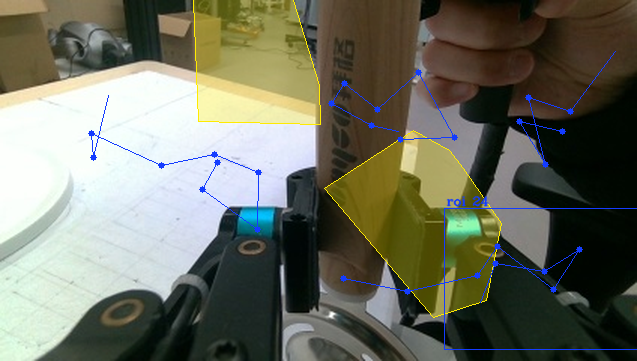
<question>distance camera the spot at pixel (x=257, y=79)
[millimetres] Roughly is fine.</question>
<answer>Its depth is about 2637 millimeters.</answer>
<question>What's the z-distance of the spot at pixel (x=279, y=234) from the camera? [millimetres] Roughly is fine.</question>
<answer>Approximately 76 millimeters.</answer>
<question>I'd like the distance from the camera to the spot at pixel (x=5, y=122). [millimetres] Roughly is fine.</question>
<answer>It's about 377 millimeters away.</answer>
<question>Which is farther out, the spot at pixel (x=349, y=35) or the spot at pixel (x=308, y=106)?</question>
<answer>The spot at pixel (x=308, y=106) sits farther back.</answer>
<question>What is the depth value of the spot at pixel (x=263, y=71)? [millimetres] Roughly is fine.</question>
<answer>It's roughly 2841 millimeters from the lens.</answer>
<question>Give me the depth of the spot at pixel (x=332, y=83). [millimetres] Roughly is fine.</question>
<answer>79 millimeters, roughly.</answer>
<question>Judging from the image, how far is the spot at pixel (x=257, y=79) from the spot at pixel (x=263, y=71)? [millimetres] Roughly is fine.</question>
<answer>Somewhere around 242 millimeters.</answer>
